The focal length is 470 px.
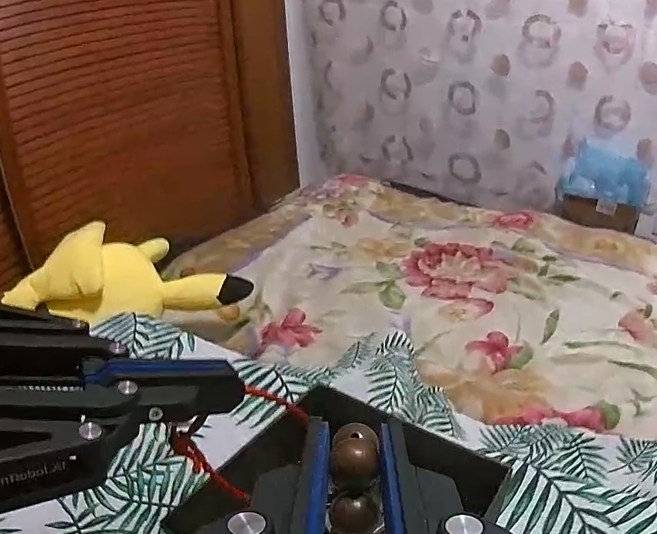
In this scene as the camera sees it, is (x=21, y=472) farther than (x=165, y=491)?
No

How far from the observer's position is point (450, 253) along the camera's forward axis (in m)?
1.147

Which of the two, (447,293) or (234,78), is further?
(234,78)

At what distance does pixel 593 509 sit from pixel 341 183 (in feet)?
4.455

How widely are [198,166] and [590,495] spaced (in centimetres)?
122.3

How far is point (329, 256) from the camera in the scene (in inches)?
46.16

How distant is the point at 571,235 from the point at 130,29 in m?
1.239

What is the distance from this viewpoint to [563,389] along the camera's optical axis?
68.6cm

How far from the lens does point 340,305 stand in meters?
0.967

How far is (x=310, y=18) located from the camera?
2.084 meters

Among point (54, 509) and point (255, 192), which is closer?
point (54, 509)

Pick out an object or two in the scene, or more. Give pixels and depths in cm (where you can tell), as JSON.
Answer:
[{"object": "brown wooden bead bracelet", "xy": [354, 515]}, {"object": "wooden wardrobe", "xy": [11, 29], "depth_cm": 71.3}]

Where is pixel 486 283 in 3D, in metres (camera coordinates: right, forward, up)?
(0.350, 1.010, -0.034)

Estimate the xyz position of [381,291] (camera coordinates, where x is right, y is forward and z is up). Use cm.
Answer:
(11.3, 101.3, -5.2)

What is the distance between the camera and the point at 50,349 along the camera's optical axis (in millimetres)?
157

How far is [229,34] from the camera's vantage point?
1.222 metres

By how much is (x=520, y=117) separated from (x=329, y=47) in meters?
0.951

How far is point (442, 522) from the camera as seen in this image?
0.072m
